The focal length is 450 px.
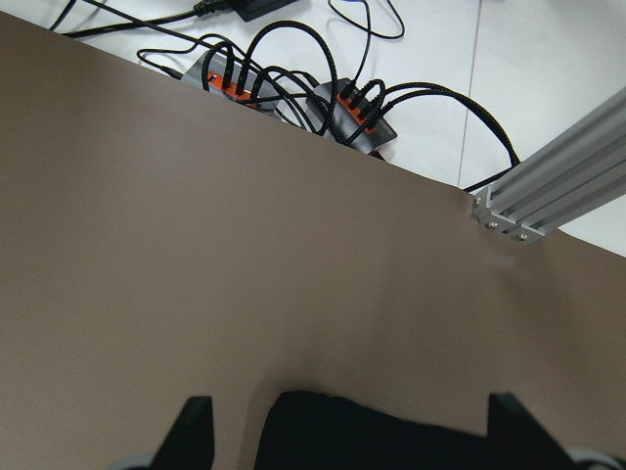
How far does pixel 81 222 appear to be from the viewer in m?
0.315

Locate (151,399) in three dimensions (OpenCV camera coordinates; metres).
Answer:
(-0.099, 0.099, 0.278)

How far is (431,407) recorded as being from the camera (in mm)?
331

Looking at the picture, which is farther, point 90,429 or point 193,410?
point 90,429

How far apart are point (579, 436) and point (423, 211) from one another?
0.218m

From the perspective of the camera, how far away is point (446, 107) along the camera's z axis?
528mm

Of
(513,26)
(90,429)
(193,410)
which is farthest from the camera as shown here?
(513,26)

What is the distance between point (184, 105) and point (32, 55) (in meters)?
0.120

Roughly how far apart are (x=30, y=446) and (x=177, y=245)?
14.7cm

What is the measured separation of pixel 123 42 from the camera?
17.18 inches

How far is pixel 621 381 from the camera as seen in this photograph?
1.292 feet

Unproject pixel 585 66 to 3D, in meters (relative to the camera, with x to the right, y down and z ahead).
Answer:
(0.394, -0.249, 0.657)

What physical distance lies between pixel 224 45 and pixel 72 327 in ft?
0.838

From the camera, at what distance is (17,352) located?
10.57 inches

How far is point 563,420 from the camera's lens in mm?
360

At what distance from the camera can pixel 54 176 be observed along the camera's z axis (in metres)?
0.323

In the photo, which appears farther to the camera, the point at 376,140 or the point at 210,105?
the point at 376,140

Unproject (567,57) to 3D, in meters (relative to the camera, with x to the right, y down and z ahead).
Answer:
(0.367, -0.260, 0.654)

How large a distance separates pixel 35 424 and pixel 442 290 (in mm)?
296

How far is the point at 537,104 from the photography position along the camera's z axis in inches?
22.75

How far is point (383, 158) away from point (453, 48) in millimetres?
222

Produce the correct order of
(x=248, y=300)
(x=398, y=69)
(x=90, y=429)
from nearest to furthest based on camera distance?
1. (x=90, y=429)
2. (x=248, y=300)
3. (x=398, y=69)

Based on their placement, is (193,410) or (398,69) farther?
(398,69)
